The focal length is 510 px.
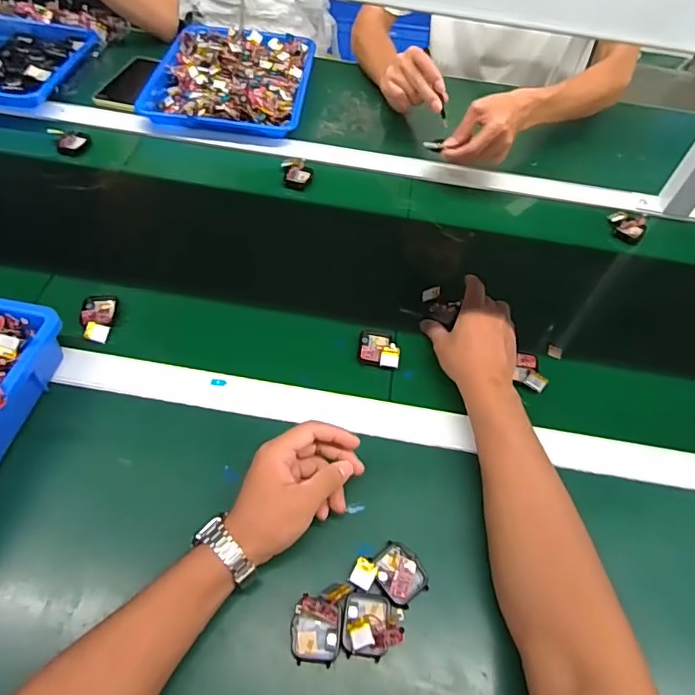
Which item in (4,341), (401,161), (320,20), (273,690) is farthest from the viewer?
(320,20)

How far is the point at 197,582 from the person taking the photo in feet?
1.20

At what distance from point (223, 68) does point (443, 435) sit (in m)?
0.71

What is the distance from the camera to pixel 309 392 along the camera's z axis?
54.2 centimetres

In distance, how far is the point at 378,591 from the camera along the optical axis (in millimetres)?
420

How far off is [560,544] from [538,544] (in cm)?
1.5

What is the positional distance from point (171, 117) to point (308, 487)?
24.44 inches

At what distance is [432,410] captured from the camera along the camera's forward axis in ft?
1.71

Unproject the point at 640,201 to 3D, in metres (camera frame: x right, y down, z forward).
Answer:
(0.435, -0.216, 0.753)

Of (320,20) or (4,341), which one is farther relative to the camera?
(320,20)

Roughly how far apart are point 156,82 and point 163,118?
0.09 metres

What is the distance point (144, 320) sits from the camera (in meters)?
0.56

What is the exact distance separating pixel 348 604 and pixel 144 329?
13.94 inches

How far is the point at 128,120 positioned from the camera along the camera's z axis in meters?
0.75

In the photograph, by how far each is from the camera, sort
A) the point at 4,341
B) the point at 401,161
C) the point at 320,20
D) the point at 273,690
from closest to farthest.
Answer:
the point at 273,690 < the point at 4,341 < the point at 401,161 < the point at 320,20

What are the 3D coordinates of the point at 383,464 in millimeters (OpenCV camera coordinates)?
(35, 112, 488)

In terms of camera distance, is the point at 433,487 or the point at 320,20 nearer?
the point at 433,487

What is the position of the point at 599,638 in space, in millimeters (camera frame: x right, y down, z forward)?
(169, 196, 341)

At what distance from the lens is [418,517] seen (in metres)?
0.47

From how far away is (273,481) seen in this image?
0.40 meters

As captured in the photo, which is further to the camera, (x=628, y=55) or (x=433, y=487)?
(x=628, y=55)

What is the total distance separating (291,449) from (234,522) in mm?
70

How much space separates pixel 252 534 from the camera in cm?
38.5
